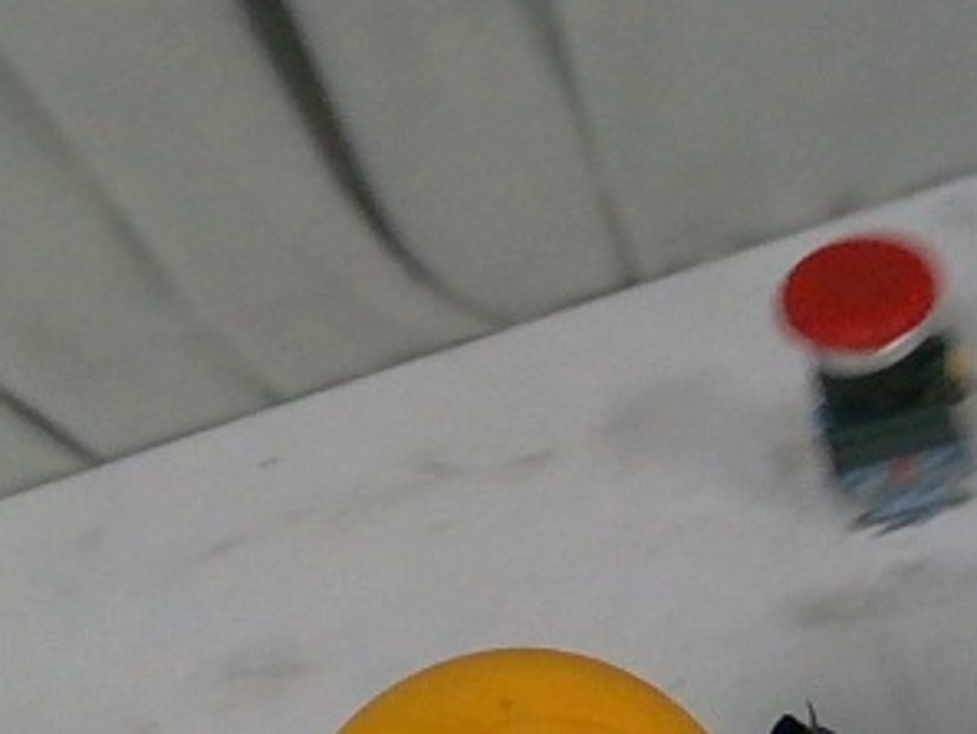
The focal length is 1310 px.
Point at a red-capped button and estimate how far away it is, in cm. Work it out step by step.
Pixel: (856, 297)
Edges: (781, 297), (935, 297)
Span in the image = 935 - 781 = 154 px
Actual span ~ 3.6 cm
Depth = focal length * actual span / span in the image = 1310 * 3.6 / 154 = 30.6 cm
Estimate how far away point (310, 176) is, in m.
0.406
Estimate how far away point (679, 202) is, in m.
0.428
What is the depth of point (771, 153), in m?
0.411
